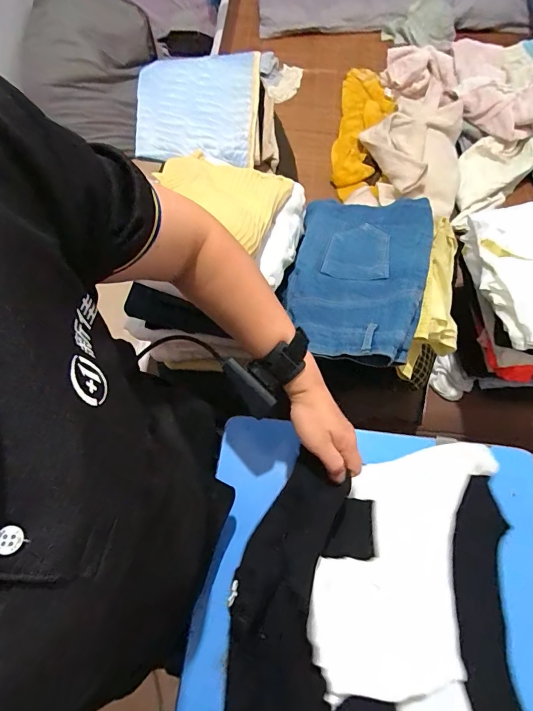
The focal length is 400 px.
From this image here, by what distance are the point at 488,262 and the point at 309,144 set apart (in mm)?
805

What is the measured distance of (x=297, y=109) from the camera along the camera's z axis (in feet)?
4.368

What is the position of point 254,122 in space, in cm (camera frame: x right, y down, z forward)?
(-2.4, -45.7, 78.6)

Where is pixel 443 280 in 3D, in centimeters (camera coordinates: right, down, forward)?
(26.4, -11.2, 59.9)

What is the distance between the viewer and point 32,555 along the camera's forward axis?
6.38 inches

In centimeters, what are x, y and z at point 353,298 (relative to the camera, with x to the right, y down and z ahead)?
(12.2, -7.9, 56.1)

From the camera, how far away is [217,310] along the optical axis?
387mm

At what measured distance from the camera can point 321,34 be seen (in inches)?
56.67

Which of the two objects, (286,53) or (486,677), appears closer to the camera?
(486,677)

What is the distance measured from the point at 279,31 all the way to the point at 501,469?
1.618 m

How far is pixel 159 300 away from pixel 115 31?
5.257ft

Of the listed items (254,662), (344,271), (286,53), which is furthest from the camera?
(286,53)

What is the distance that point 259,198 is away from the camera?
23.58 inches

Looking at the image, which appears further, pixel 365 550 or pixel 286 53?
pixel 286 53

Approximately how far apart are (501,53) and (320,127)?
52.8 cm

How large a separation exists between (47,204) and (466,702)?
0.566 m

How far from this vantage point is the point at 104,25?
158.6 cm

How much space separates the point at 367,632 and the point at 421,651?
0.055 m

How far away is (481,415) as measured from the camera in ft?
3.038

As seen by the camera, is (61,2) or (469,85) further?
(61,2)

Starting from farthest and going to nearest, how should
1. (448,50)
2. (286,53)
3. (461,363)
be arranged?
(286,53), (448,50), (461,363)

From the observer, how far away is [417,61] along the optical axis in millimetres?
1182

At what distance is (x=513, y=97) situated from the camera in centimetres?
107.1
